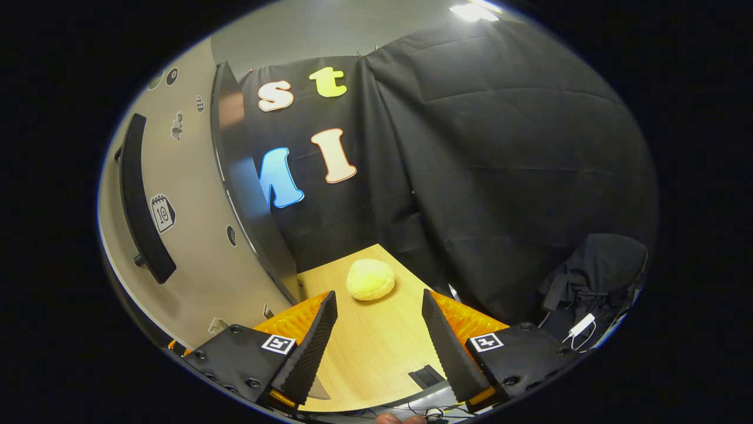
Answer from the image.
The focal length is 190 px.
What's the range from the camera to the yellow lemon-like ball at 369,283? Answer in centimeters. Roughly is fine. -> About 55 centimeters.
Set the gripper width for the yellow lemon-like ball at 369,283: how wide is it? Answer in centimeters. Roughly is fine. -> About 16 centimeters.
